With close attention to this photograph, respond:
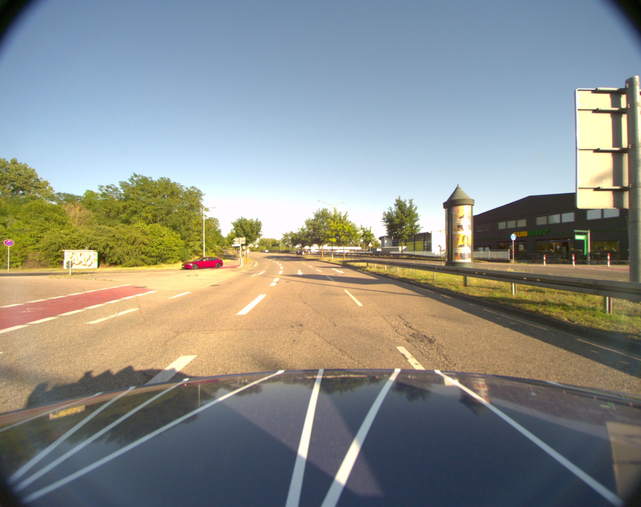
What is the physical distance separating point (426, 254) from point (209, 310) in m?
34.9

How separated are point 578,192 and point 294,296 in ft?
29.3

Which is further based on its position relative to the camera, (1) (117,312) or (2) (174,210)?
(2) (174,210)

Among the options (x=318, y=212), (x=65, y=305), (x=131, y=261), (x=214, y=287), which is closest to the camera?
(x=65, y=305)

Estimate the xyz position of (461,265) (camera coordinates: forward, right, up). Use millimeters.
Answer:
(13562, 8489, -742)

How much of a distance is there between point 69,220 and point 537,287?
47.0 metres

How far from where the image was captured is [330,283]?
12280 mm

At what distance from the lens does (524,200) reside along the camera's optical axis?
2965 centimetres

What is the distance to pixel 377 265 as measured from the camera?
760 inches

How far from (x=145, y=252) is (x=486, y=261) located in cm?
4075

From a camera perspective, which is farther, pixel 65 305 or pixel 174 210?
pixel 174 210

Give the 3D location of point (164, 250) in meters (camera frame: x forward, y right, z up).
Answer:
(31.53, -21.65, 0.47)

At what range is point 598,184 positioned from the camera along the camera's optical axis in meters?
5.60

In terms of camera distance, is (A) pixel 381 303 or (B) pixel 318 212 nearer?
(A) pixel 381 303

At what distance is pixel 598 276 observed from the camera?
38.1 feet

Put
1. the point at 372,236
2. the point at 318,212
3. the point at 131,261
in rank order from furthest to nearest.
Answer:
the point at 372,236 → the point at 318,212 → the point at 131,261

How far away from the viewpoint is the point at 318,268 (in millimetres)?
23144

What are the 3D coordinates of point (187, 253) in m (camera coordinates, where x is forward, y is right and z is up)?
(33.69, -19.84, -0.02)

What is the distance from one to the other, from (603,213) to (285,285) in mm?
11677

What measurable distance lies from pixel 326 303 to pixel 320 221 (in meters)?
36.1

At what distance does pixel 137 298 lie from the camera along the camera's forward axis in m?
9.03

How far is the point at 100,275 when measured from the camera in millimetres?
19274

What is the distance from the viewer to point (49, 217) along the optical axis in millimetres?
28674
